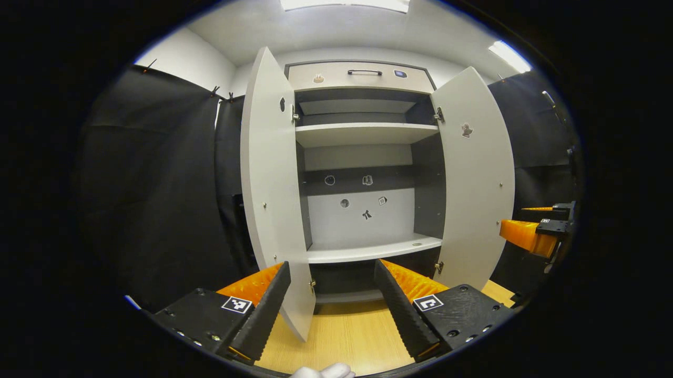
> Which object, the shoe cabinet seen at (363, 136) or the surface at (320, 190), has more distance to the camera?
the surface at (320, 190)
> how far away is the dark handle seen at (364, 72) from the camera in this shot
39.2 centimetres
> From this vantage point, how far off is the surface at (364, 73)?
39.2 centimetres
